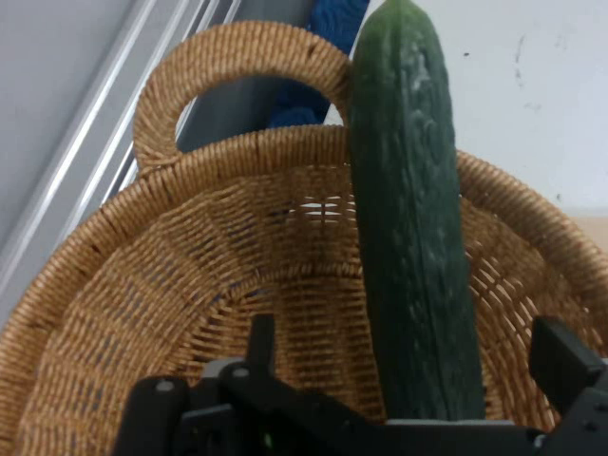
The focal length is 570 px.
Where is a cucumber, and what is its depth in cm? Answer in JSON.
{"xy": [421, 313], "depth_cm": 20.2}
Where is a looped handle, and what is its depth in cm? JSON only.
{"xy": [233, 51], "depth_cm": 22.1}
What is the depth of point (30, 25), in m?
0.409
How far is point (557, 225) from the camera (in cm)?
22.2
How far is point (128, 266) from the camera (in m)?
0.272
